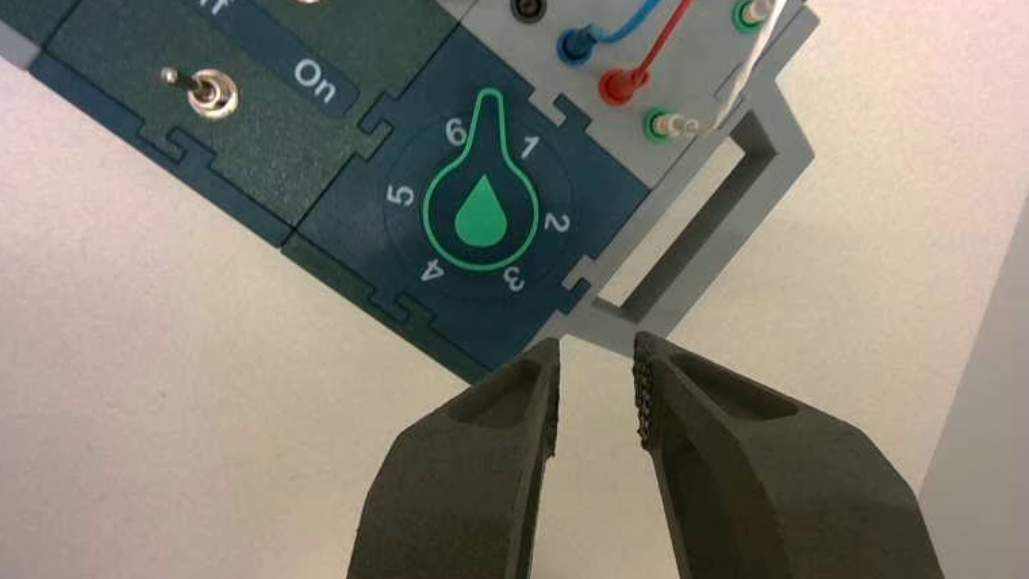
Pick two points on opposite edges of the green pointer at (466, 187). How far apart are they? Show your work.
Physical span ≈ 3.7 cm
Edges: (422, 202), (521, 169)
Span in pixels = sqrt((521 - 422)^2 + (202 - 169)^2) = 104 px
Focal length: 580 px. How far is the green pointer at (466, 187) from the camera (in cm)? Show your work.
Depth = focal length * physical span / span in pixels = 580 * 3.7 / 104 = 20.6 cm
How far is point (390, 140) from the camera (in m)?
0.22
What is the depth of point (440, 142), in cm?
21.9
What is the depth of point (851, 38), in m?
0.33
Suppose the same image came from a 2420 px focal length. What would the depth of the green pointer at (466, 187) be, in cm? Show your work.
Depth = focal length * physical span / span in pixels = 2420 * 3.7 / 104 = 86.1 cm
